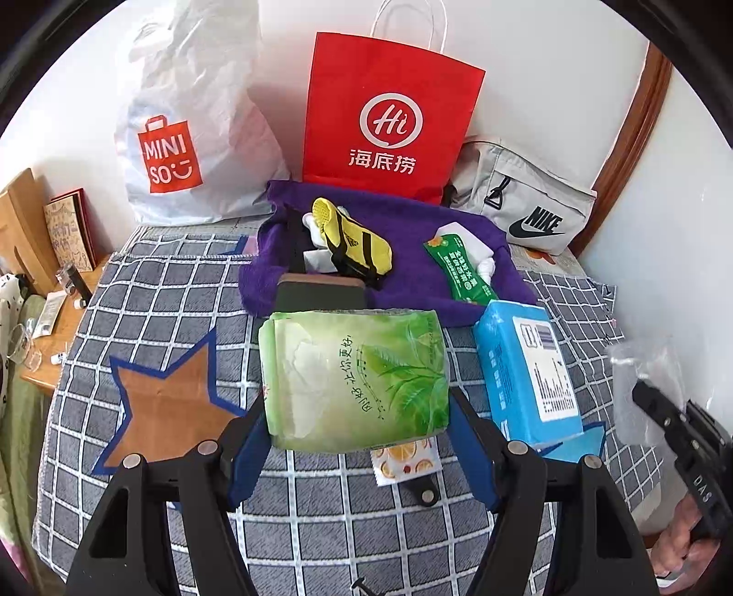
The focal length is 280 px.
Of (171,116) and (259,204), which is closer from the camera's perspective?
(171,116)

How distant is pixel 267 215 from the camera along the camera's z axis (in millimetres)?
381

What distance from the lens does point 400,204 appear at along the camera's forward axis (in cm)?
40.6

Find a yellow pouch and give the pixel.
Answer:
[355, 245]

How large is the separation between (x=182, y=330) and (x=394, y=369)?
24.7 centimetres

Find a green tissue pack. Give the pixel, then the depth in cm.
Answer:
(355,375), 10.3 cm

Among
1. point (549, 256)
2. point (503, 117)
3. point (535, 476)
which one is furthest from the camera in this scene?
point (549, 256)

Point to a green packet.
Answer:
[458,271]

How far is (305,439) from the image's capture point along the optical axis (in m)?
0.092

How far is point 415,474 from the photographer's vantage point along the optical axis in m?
0.213

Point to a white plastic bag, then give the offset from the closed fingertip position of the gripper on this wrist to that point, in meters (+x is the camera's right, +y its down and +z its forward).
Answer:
(192, 137), offset (-0.183, -0.232, 0.086)

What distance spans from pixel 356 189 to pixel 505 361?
320 mm

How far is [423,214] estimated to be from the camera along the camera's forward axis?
415 mm

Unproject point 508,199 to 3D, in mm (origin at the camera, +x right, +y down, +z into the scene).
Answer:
(250, -205, 405)

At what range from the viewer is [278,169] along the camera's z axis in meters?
0.352

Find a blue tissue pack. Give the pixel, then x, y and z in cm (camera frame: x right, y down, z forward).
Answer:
(526, 372), at (15.5, 5.0, 23.1)

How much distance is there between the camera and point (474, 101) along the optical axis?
281 mm

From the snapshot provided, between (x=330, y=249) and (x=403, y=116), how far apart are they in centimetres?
22.1

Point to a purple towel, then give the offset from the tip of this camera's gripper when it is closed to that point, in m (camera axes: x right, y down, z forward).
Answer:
(412, 239), offset (0.074, -0.152, 0.269)

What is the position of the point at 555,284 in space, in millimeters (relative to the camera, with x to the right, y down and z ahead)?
(358, -65, 432)

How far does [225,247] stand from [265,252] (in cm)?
8.7

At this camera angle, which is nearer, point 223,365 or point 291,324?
point 291,324

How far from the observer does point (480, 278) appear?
1.128 feet
